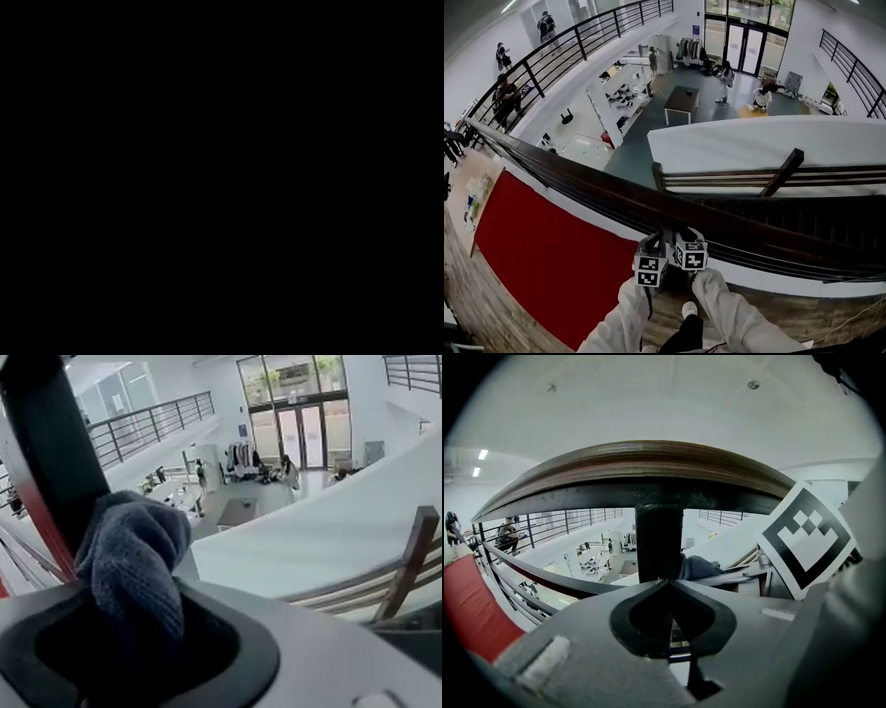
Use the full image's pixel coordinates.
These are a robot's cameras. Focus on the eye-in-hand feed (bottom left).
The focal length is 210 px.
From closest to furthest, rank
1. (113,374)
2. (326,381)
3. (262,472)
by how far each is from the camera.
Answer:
(113,374) → (326,381) → (262,472)

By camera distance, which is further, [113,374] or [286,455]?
[286,455]

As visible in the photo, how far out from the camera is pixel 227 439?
6.99 meters

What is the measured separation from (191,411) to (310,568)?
17.410 feet

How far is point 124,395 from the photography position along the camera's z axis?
4.04 m

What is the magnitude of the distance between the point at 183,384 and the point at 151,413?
2146mm

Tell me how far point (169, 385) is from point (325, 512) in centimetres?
489.3

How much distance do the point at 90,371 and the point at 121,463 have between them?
351.9 cm

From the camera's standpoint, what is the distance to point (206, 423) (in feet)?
18.05

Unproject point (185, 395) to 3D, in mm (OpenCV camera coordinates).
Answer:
(-794, -3922, 5112)

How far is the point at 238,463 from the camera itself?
23.420 feet

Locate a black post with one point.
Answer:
(45, 439)

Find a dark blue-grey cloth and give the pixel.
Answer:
[133,548]

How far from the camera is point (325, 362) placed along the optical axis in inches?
190.91

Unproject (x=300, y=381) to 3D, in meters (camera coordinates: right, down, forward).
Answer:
(2.752, -4.253, 5.395)

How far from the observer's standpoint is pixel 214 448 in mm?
7293

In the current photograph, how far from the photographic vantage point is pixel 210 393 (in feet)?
19.93

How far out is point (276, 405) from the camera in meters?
6.05

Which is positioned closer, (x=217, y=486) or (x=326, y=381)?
(x=326, y=381)
